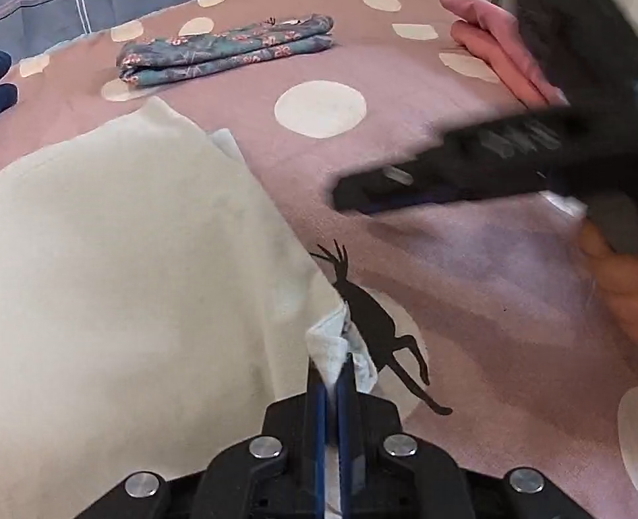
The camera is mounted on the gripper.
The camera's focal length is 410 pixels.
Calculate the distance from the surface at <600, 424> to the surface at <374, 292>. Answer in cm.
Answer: I'd say 13.7 centimeters.
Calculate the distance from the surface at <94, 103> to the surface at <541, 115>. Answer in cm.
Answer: I'd say 33.3 centimeters.
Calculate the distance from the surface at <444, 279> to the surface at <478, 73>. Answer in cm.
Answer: I'd say 27.0 centimeters.
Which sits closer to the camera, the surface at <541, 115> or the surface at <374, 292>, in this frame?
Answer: It's the surface at <541, 115>.
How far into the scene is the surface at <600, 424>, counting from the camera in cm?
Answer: That's 15.4 centimeters.
